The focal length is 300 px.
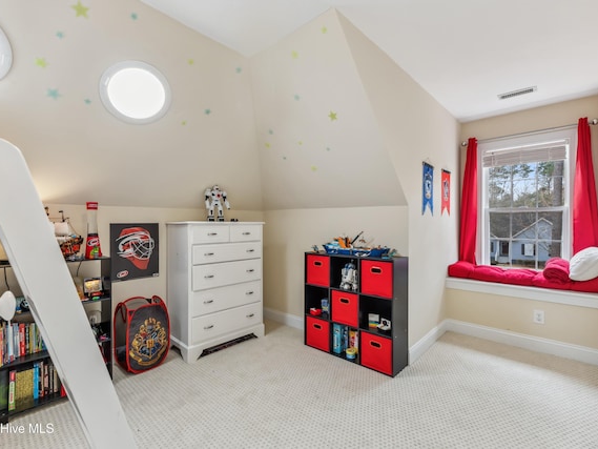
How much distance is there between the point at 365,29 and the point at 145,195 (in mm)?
2204

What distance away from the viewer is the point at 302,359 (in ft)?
8.83

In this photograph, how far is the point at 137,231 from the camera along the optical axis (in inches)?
107

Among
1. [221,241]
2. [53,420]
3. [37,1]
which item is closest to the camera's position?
[37,1]

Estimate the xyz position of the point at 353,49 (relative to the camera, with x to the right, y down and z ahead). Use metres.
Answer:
(0.36, -1.17, 2.03)

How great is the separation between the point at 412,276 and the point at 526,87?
202cm

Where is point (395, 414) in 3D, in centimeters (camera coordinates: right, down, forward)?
(62, 122, 195)

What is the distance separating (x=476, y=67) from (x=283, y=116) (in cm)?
161

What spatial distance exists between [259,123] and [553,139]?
3.05 m

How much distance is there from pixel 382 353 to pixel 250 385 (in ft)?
3.49

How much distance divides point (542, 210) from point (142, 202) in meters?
4.12

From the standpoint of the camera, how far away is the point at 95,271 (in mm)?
2521

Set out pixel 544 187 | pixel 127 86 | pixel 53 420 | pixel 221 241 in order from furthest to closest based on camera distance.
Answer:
1. pixel 544 187
2. pixel 221 241
3. pixel 127 86
4. pixel 53 420

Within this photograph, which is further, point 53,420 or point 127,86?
point 127,86

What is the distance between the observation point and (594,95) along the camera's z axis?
2957 mm

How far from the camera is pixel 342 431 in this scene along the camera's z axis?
70.2 inches

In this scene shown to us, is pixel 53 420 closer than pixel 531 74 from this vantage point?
Yes

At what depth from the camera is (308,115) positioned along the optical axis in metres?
2.54

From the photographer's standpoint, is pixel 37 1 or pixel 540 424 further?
pixel 540 424

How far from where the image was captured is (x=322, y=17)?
1934mm

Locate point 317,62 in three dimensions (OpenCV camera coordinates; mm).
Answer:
(134, -1160, 2177)

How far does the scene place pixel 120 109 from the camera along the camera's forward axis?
2.18 m

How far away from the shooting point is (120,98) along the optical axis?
7.32ft
